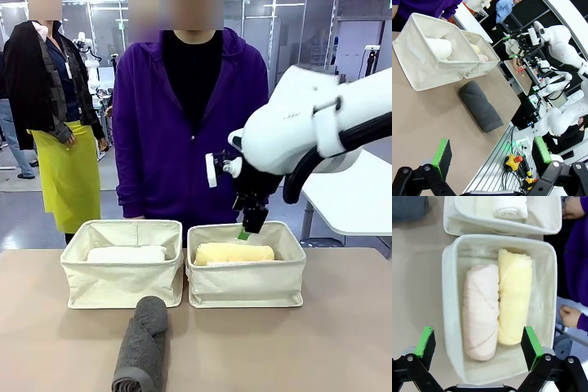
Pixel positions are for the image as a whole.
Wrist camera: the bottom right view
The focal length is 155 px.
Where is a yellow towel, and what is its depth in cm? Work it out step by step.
Position in the image: (514, 295)
Edge pixels: (499, 297), (529, 297)
Size in pixels = 529 - 499 = 30 px
True size: about 6.9 cm
Distance from the camera = focal length * true size / size in pixels = 155 * 6.9 / 30 = 35.6 cm
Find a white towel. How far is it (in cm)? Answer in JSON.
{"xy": [509, 201], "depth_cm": 29.4}
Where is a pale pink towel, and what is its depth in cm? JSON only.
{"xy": [480, 310], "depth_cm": 32.0}
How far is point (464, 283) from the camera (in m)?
0.335
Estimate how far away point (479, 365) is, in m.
0.327
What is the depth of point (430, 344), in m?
0.117
